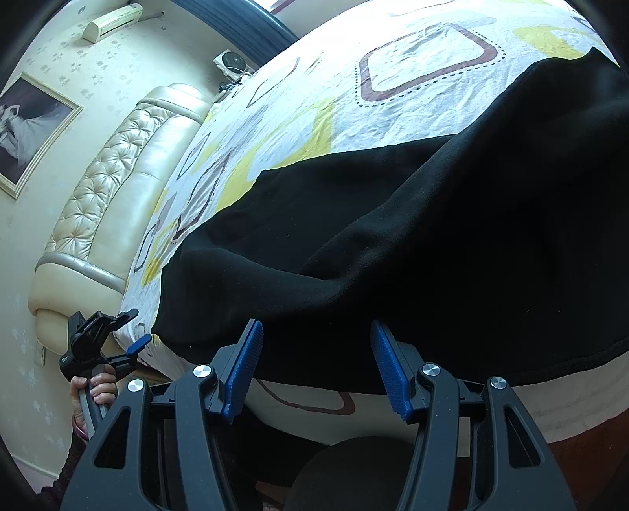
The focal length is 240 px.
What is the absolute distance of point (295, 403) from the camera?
186 millimetres

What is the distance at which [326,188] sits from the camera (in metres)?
0.21

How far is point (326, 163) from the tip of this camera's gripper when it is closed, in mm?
151

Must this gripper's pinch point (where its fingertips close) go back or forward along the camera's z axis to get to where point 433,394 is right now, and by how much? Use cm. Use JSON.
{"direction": "back", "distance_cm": 6.8}

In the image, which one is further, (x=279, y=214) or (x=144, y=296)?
(x=144, y=296)

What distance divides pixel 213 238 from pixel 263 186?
10.2cm

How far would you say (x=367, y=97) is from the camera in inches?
9.91

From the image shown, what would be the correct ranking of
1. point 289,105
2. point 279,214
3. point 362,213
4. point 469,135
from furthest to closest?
point 289,105
point 279,214
point 362,213
point 469,135

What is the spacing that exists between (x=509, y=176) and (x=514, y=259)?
0.149 feet

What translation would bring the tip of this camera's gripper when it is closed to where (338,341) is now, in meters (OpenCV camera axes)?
(0.012, 0.012, 0.012)

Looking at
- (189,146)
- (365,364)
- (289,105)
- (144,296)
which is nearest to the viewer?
(365,364)

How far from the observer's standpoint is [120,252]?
87.4cm

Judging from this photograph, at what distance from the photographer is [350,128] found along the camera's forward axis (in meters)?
0.24

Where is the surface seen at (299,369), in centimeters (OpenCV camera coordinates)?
(-1.2, 7.3, 15.3)

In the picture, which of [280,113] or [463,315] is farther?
[280,113]

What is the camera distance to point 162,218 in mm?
832

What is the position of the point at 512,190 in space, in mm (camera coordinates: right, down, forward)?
(108, -40, 96)

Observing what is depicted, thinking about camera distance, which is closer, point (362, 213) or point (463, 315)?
point (463, 315)

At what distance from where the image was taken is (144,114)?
3.570ft

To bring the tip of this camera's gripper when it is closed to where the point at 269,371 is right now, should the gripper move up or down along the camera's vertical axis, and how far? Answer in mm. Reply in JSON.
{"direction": "down", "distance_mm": 46}

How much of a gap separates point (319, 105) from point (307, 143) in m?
0.10

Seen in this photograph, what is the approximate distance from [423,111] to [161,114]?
177.2cm

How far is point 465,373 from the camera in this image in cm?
9.6

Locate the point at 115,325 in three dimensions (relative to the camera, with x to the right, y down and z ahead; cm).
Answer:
(-31.4, 9.8, 26.7)

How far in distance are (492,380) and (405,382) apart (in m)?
0.03

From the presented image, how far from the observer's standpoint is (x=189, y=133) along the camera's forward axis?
128.8 centimetres

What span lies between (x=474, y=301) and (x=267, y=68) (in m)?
1.38
